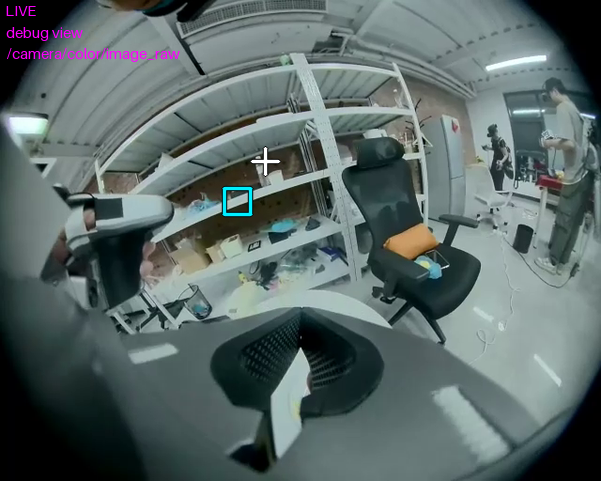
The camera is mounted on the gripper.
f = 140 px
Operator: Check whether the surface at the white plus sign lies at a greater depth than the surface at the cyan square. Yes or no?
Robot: Yes.
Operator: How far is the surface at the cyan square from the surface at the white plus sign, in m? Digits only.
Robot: 0.74
